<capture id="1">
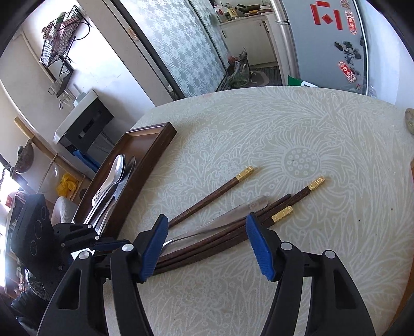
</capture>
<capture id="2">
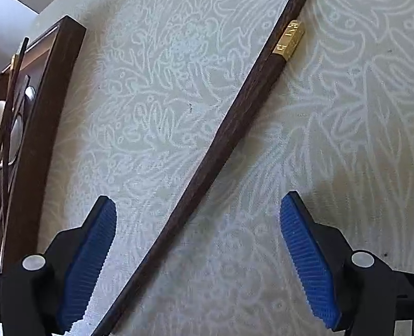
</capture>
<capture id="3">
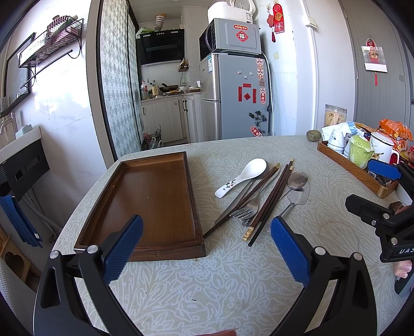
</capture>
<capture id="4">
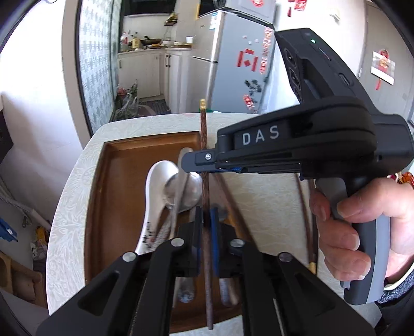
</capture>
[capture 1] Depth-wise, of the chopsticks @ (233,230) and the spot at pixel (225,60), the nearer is the chopsticks @ (233,230).
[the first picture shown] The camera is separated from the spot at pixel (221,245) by 6 inches.
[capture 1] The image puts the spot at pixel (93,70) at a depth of 22 inches.
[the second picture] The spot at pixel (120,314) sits 7 inches from the camera.
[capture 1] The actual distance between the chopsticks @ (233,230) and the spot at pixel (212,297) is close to 3 inches.
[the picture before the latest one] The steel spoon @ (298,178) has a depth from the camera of 11 inches.
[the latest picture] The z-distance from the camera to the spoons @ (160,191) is 7 inches.
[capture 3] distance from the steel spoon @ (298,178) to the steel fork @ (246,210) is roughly 5 inches
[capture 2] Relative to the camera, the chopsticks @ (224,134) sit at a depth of 6 inches.
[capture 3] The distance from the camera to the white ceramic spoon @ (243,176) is 12 inches.
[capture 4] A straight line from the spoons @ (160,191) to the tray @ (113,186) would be 3 inches long.
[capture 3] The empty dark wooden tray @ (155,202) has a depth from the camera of 10 inches.
